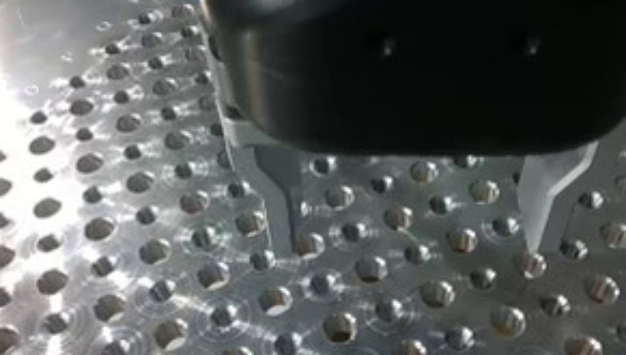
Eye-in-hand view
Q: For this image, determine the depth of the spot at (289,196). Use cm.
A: 15.6
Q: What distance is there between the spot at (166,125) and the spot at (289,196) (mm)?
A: 89
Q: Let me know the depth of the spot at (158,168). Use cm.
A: 21.7
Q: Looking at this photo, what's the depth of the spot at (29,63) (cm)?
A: 25.8
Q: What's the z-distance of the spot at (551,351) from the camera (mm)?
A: 164
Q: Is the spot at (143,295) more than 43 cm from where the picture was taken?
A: no
